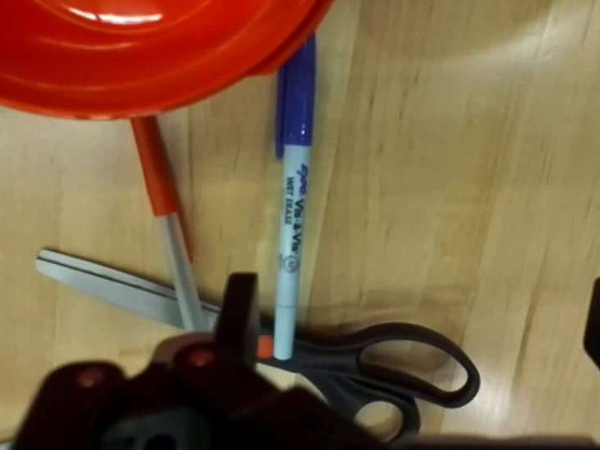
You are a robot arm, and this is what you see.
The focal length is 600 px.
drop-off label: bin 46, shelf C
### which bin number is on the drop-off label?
Bin 46

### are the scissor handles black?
Yes, the scissor handles are black.

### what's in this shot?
A wrist-camera view of a wooden surface with a shiny red-orange dish, two markers and a pair of scissors, with dark gripper parts at the bottom.

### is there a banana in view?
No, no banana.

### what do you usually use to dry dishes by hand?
A dish towel

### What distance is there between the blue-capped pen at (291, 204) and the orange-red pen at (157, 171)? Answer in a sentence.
The distance from the blue-capped pen at (291, 204) to the orange-red pen at (157, 171) is 5.4 centimeters.

